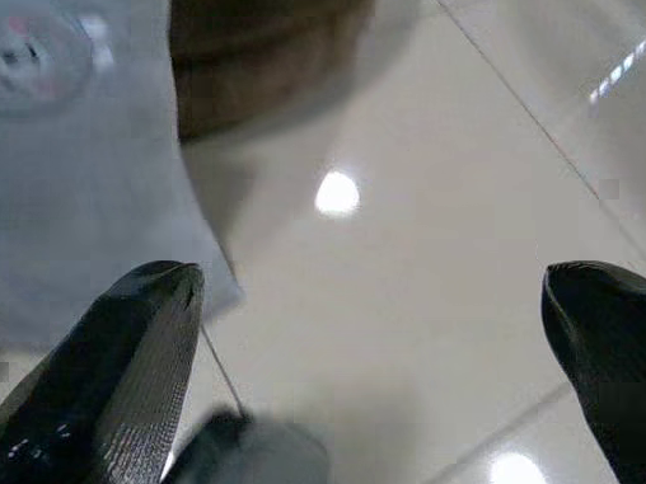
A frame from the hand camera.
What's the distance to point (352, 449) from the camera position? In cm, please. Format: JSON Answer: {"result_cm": 52.3}
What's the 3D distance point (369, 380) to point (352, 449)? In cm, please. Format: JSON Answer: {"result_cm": 7.1}
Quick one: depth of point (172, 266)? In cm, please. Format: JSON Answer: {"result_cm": 9.8}
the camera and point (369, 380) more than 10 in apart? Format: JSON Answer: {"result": true}
